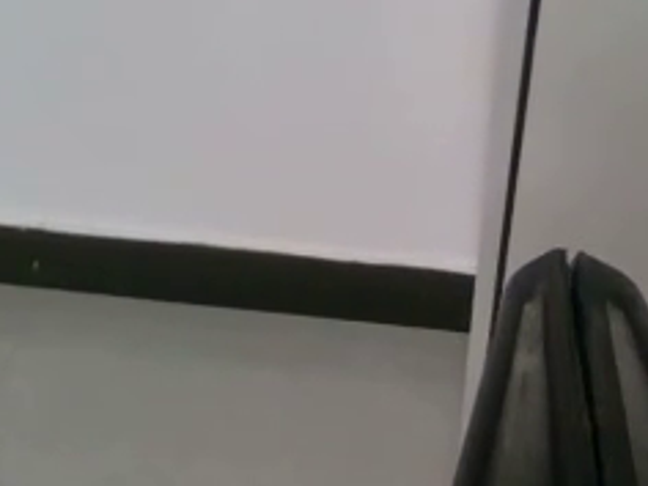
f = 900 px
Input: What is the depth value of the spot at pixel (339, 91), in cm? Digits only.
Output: 61.2
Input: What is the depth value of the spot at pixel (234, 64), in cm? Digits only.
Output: 61.7
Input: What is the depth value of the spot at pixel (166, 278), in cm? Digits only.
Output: 73.6
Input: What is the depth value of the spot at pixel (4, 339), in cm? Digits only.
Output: 74.6
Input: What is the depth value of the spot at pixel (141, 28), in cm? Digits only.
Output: 61.6
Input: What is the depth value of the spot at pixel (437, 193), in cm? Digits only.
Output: 64.5
